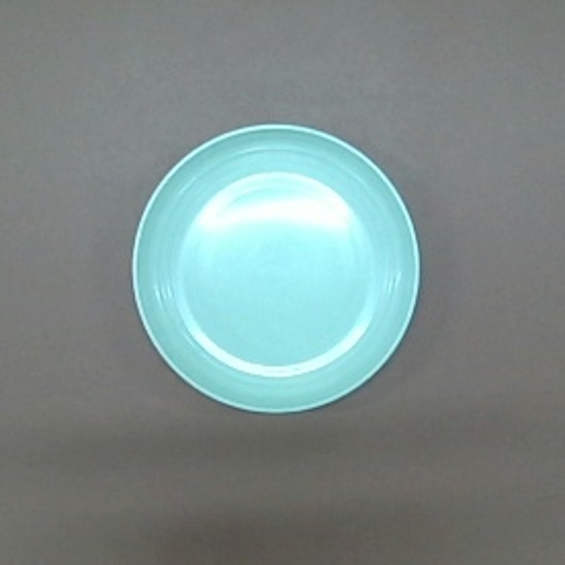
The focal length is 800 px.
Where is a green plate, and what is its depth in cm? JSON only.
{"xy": [277, 269], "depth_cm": 56.6}
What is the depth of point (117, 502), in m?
0.59
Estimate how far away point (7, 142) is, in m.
0.56
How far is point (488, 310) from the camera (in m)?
0.58
